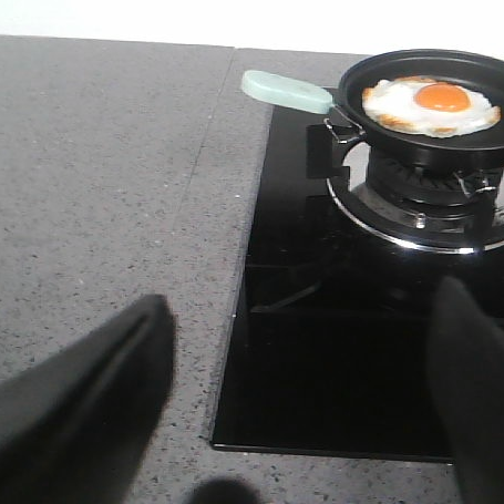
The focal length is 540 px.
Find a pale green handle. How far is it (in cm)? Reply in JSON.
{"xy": [268, 88], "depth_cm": 34.9}
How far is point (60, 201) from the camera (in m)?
0.437
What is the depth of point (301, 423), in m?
0.296
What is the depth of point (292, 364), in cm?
32.4
